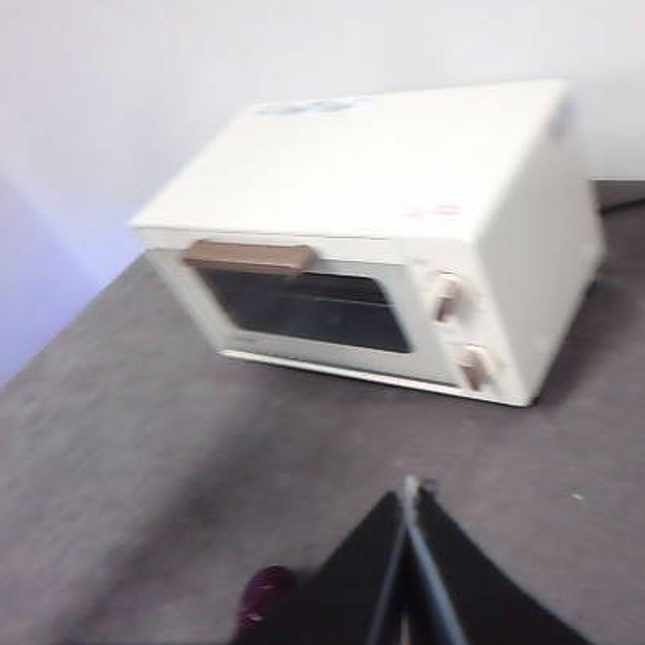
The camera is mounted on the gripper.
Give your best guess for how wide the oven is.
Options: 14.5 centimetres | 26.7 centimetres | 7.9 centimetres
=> 26.7 centimetres
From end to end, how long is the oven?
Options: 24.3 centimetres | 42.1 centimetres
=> 42.1 centimetres
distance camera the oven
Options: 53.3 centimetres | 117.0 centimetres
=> 53.3 centimetres
